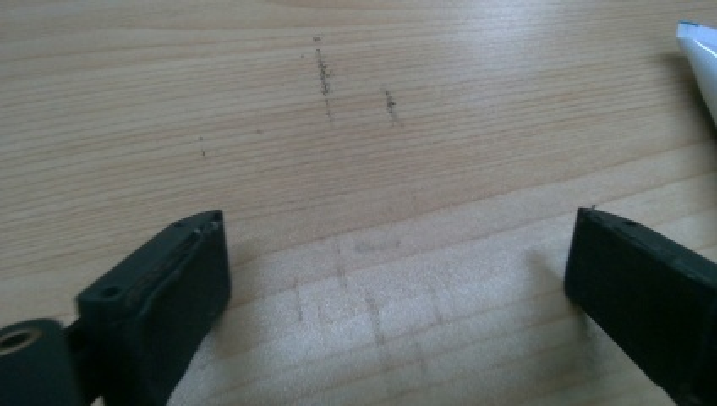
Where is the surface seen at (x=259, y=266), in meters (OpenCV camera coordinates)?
(-0.027, 0.018, 0.101)

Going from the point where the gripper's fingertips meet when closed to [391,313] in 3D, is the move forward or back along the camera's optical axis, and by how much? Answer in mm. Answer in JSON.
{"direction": "back", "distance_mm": 18}

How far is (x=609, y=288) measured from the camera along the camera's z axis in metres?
0.074

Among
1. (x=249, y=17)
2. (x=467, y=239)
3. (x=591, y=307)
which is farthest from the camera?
(x=249, y=17)

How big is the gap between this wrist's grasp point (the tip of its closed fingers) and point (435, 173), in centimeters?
2.1

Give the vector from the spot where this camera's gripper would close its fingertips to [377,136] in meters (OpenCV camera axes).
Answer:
(-0.004, -0.028, 0.007)

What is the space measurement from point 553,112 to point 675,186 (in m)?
0.041

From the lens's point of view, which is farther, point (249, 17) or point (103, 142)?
point (249, 17)

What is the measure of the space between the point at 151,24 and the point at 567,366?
0.181 m

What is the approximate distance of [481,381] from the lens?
0.286 ft

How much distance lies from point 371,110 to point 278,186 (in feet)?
0.134

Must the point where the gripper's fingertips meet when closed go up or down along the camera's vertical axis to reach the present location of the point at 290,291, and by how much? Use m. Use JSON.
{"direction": "down", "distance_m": 0.017}

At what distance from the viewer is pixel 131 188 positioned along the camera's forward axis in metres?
0.112

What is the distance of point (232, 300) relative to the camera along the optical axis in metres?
0.096

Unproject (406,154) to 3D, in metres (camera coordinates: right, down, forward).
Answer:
(0.016, -0.015, 0.116)

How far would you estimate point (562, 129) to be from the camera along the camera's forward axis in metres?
0.119

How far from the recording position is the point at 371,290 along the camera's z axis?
97 mm

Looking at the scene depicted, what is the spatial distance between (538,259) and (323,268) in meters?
0.059

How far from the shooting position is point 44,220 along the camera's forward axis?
0.107 meters

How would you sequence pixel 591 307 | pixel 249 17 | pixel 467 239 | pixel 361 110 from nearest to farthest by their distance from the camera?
1. pixel 591 307
2. pixel 467 239
3. pixel 361 110
4. pixel 249 17

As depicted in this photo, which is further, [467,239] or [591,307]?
[467,239]

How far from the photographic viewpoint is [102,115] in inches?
4.88

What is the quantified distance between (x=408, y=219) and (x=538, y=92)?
0.222ft

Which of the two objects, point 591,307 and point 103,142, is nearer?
point 591,307

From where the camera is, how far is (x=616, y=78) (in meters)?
0.129

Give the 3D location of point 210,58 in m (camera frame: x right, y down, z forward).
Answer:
(-0.054, -0.054, 0.135)

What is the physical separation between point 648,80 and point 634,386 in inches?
4.08
